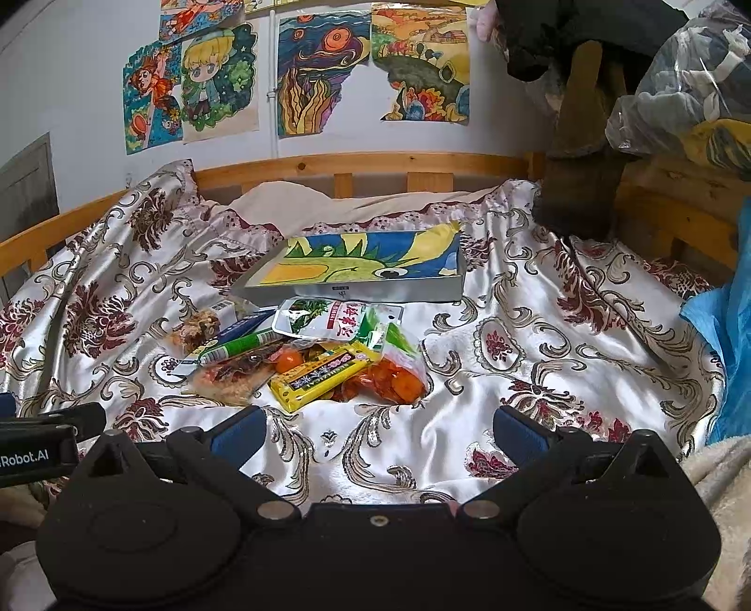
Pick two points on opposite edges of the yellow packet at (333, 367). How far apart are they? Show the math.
Actual span ≈ 11.0 cm
Endpoints: (276, 399), (368, 348)
Span in pixels = √((368 − 276)² + (399 − 348)²) = 105 px
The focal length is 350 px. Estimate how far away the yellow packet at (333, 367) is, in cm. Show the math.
Distance = focal length × actual span / span in pixels = 350 × 11.0 / 105 = 36.7 cm
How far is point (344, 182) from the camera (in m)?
0.868
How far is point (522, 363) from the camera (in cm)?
36.2
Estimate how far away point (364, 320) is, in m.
0.439
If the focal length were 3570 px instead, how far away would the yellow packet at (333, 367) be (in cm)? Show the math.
Distance = focal length × actual span / span in pixels = 3570 × 11.0 / 105 = 374.0 cm
